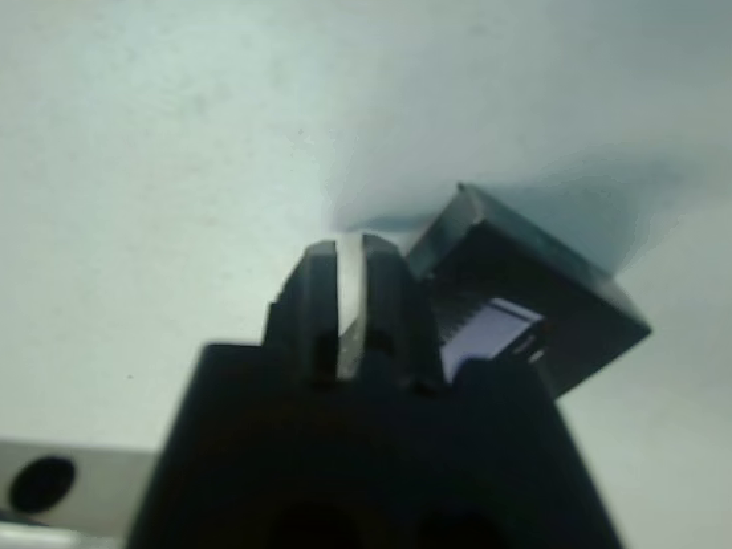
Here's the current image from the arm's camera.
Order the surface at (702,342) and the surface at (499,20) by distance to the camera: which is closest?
The nearer one is the surface at (499,20).
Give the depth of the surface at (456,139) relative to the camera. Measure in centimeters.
About 10.6 centimeters.
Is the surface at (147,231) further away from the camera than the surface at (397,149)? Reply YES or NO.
YES
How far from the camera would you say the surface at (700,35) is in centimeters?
8.8 centimeters, roughly.
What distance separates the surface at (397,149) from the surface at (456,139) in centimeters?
~1.6 centimeters
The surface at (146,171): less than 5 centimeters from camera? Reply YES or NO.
NO
